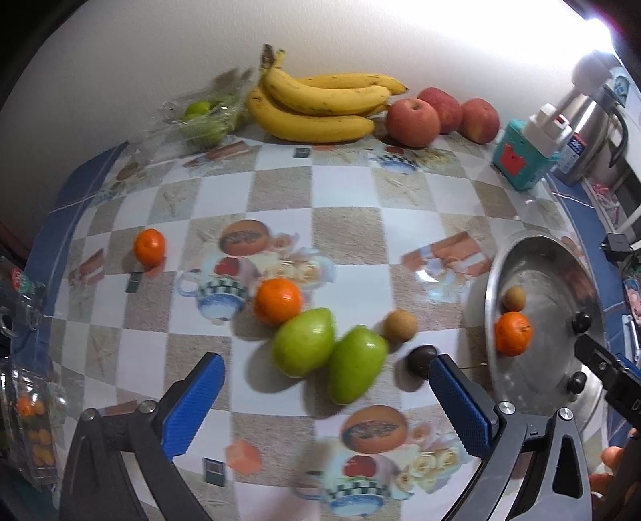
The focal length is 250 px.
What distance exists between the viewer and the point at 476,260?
0.213m

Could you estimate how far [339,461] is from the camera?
14.9cm

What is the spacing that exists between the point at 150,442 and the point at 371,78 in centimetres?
39.4

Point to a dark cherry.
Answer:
(421,359)

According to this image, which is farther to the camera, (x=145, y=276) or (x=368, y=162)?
(x=368, y=162)

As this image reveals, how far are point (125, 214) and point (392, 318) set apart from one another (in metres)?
0.340

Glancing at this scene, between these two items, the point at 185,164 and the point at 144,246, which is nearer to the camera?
the point at 144,246

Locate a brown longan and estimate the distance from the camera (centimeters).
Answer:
[400,326], 17.0 centimeters

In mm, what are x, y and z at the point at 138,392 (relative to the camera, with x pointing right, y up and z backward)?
(-173, -102, -163)

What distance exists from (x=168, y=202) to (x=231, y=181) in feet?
0.278

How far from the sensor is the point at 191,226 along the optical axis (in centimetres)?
22.9

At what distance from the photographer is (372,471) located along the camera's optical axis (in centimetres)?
14.5

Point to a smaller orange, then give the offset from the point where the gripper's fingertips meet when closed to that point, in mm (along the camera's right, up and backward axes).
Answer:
(149, 247), offset (-169, 69, -61)

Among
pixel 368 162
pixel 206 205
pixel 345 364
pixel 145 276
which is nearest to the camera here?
pixel 345 364

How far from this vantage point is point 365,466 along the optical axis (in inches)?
5.78

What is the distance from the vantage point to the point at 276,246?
219 mm

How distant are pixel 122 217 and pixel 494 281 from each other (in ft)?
1.392

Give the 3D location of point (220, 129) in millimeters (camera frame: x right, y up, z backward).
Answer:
(-136, 201, -257)

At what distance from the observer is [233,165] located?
0.853 ft

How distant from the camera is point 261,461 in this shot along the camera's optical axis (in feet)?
0.484
